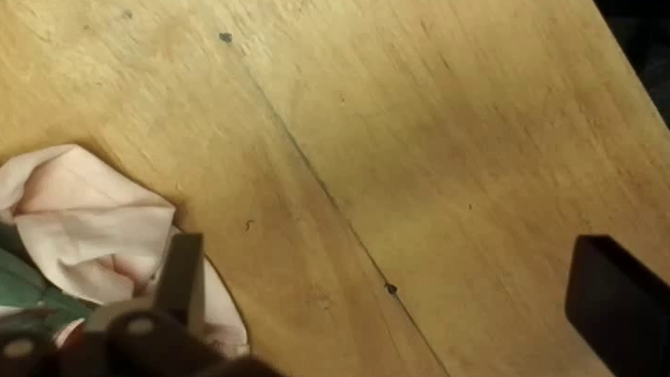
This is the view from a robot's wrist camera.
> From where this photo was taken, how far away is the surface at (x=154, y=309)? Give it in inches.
4.7 in
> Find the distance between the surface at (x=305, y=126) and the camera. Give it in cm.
32.2 cm
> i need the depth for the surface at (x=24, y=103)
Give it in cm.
31.8 cm
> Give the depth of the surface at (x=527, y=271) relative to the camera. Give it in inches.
13.4 in
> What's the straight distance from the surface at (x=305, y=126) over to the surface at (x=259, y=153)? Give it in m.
0.026 m
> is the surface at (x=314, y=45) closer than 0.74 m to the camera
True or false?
true
